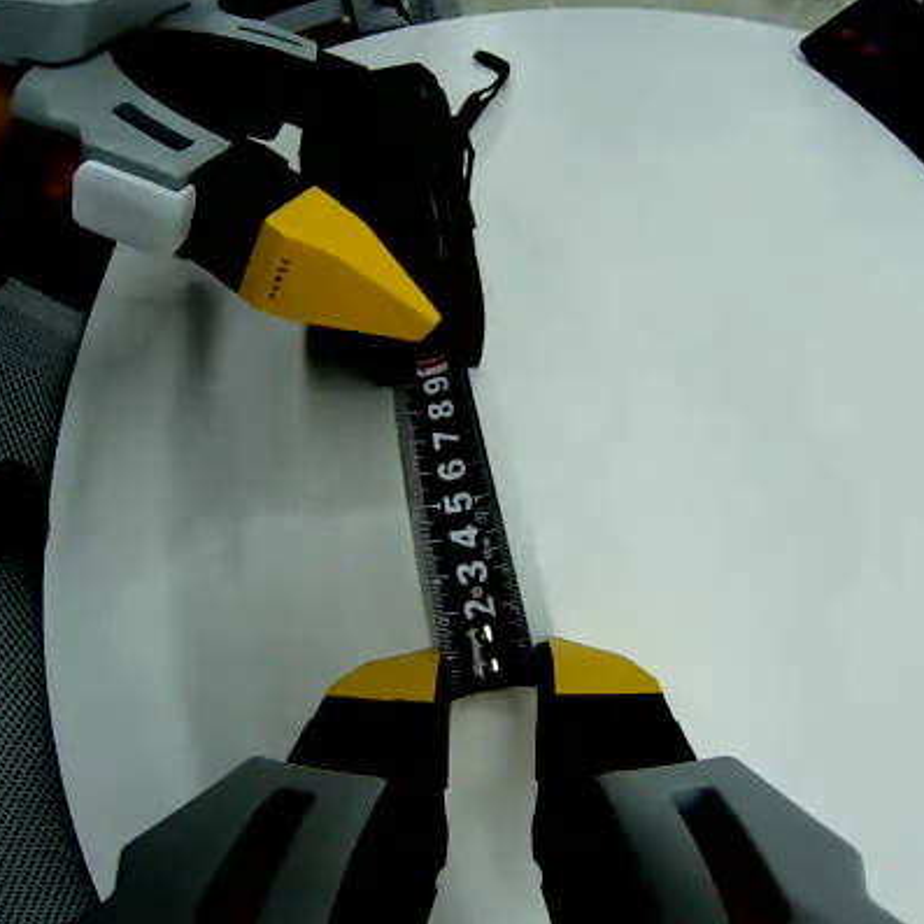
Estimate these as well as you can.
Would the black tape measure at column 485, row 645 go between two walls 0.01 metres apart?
no
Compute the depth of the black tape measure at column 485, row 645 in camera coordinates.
roughly 10.6 centimetres
